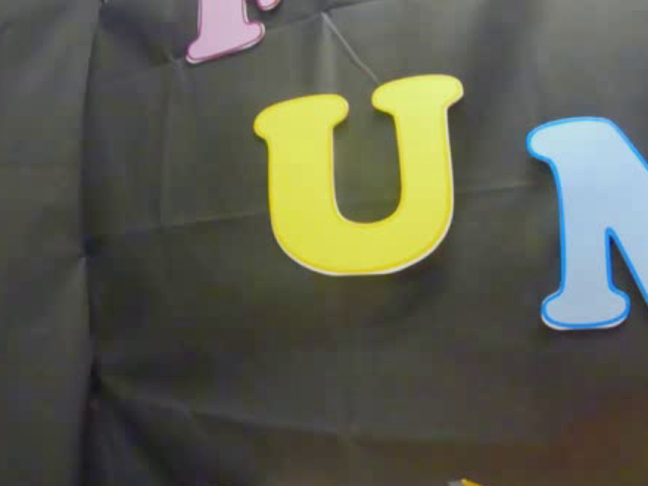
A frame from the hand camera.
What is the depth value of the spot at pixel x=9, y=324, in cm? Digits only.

81.4

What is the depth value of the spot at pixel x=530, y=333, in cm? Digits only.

60.7

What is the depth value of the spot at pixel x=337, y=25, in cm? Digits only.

75.9

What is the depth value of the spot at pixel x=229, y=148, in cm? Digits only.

84.1

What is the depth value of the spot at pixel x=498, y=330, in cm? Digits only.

62.7

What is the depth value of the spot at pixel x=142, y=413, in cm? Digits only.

91.5

